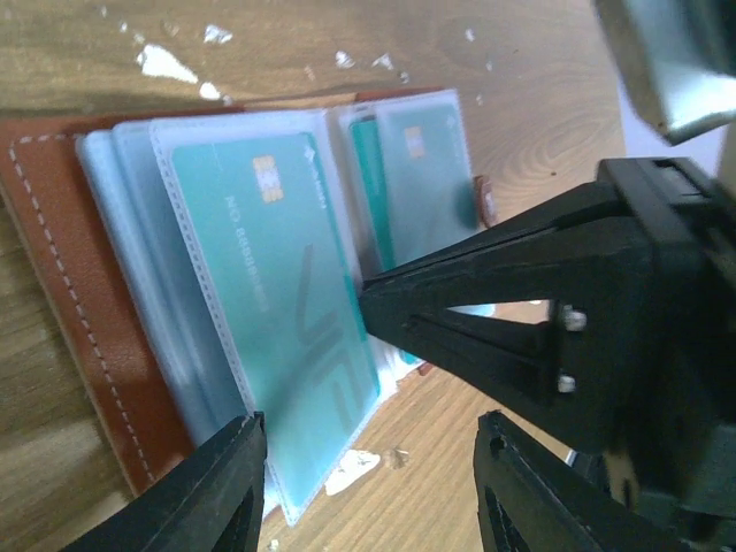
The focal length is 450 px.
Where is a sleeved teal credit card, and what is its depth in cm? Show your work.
Position in the image: (254, 192)
Opposite edges: (237, 139), (325, 471)
Apparent span = sqrt((325 - 237)**2 + (471 - 139)**2) = 343 px
Actual span ~ 8.7 cm
Distance = focal length * actual span / apparent span = 450 * 8.7 / 343 = 11.4 cm
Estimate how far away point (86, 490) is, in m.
0.09
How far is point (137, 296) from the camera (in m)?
0.09
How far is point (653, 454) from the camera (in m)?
0.10
